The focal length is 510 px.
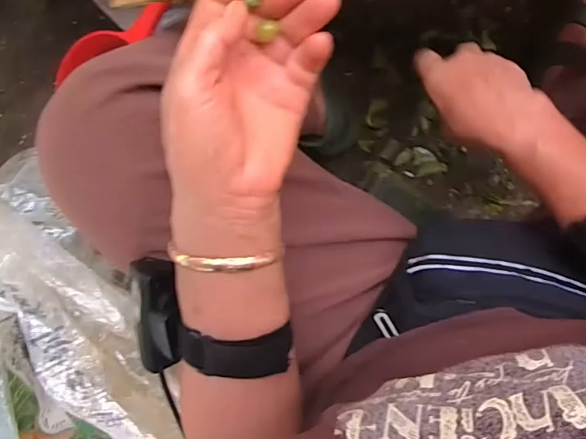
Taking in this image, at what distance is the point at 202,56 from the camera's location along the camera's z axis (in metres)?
0.22

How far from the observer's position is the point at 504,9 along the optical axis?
0.57 meters

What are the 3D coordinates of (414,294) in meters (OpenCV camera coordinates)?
(0.078, 0.050, 0.325)

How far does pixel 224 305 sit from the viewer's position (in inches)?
10.49

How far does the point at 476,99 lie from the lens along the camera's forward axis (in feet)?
1.03

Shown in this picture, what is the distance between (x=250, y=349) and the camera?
28.1 cm

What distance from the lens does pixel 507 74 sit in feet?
1.05

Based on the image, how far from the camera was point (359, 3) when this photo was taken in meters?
0.63

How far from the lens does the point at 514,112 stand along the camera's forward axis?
29.4 cm

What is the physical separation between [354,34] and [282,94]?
1.390ft

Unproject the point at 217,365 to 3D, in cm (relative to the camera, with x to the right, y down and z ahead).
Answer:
(-4.6, 8.4, 28.2)

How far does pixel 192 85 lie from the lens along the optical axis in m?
0.23

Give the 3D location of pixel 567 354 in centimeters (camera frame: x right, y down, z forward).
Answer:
(13.1, 7.1, 21.9)
